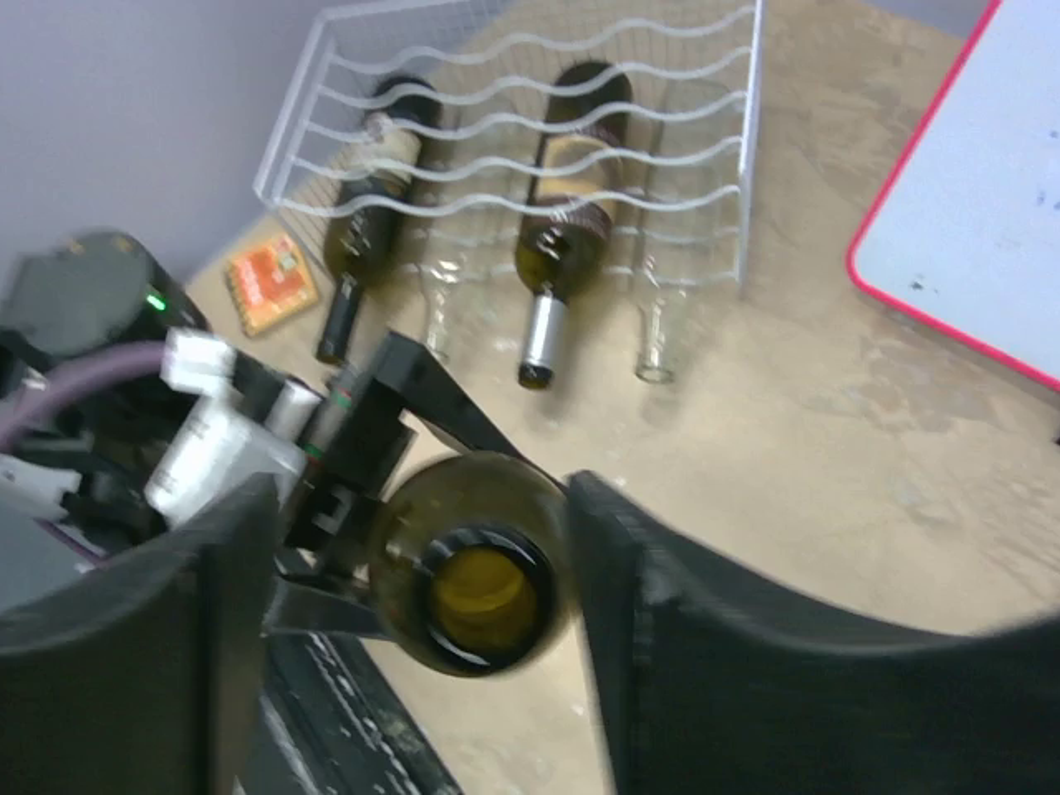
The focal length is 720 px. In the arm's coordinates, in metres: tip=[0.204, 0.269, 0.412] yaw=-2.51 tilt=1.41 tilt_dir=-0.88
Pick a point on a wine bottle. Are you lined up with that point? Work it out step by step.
Wine bottle: at (467, 558)
Going straight down, the gripper lands at: (504, 571)
Gap right in the picture ≈ -0.010 m
Gap up in the picture ≈ 0.003 m
Picture right, in the arm's axes = (cos(yaw), sin(yaw)) = (cos(-2.51), sin(-2.51)) = (-0.807, -0.590)
Picture up, in the arm's axes = (-sin(yaw), cos(yaw)) = (0.590, -0.807)
Move = gap right · picture right + gap up · picture up = -0.010 · (-0.807, -0.590) + 0.003 · (0.590, -0.807) = (0.010, 0.003) m
New position = tip + move = (0.204, 0.269) + (0.010, 0.003) = (0.214, 0.272) m
Length of the move = √(0.010² + 0.003²) = 0.010 m
Lined up (within 0.02 m)? 0.010 < 0.02, so yes
